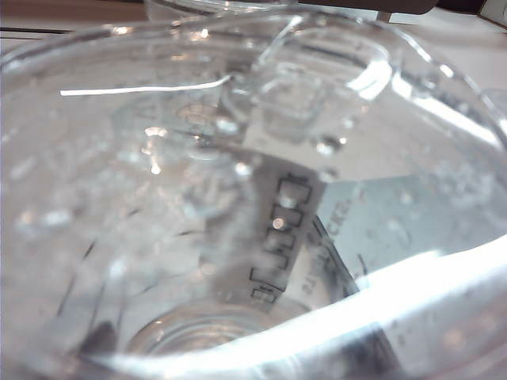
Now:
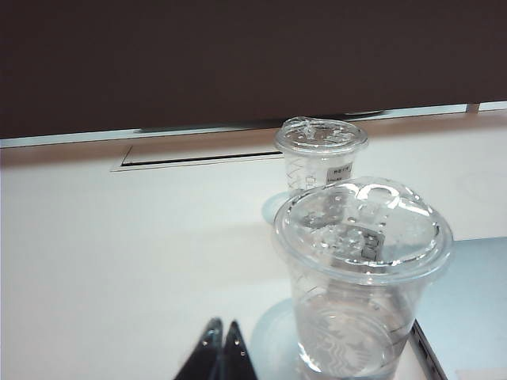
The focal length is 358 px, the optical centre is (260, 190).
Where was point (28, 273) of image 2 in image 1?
out of view
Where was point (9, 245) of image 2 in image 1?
out of view
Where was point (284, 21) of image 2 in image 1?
out of view
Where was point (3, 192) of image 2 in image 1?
out of view
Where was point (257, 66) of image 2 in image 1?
out of view
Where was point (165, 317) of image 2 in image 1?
out of view
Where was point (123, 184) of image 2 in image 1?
out of view
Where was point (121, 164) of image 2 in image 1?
out of view
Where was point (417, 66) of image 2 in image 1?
out of view
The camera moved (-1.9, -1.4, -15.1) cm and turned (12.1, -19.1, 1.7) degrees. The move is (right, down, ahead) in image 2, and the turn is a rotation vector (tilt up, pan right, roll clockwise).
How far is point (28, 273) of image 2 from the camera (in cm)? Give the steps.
Same point in image 1: out of view, so can't triangulate
Depth by eye ≈ 37.1 cm
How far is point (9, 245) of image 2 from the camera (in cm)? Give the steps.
Same point in image 1: out of view, so can't triangulate
Depth by eye ≈ 41.3 cm
